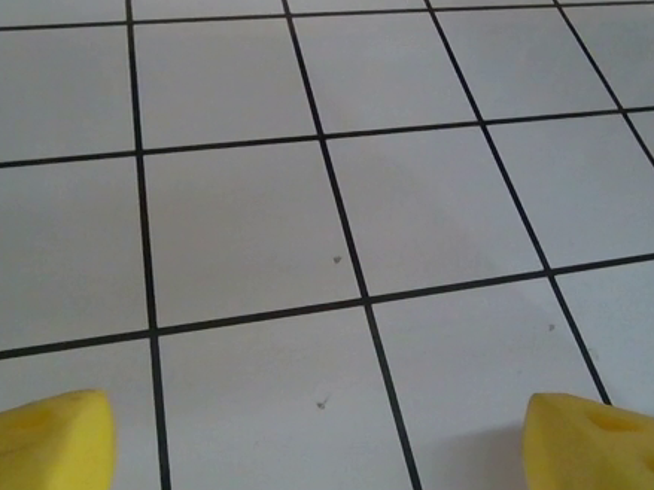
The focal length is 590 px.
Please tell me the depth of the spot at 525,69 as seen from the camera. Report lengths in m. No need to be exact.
0.38 m

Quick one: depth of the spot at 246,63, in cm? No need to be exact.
35 cm

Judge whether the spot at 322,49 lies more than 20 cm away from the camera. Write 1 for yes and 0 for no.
1

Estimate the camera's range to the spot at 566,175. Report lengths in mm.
343 mm

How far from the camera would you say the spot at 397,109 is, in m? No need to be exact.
0.35 m

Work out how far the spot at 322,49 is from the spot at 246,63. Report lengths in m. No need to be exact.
0.05 m

